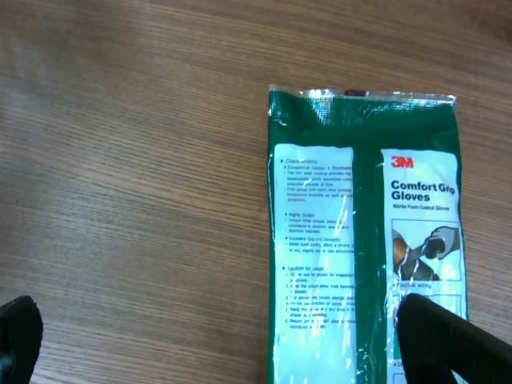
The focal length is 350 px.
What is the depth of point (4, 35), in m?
0.241
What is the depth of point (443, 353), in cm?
7.5
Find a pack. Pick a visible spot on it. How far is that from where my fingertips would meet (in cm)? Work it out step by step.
Where the fingertips would meet: at (217, 315), depth ≈ 9.5 cm
Pack: at (368, 244), depth ≈ 22.2 cm
Forward = object depth − fingertip depth = 22.2 − 9.5 = 12.7 cm
Right of the fingertips ≈ 9.6 cm
Down from the fingertips ≈ 0.0 cm
Straight-line distance = √(forward² + right² + down²) = √(12.7² + 9.6² + 0.0²) = 15.9 cm
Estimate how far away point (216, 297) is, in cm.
22.7
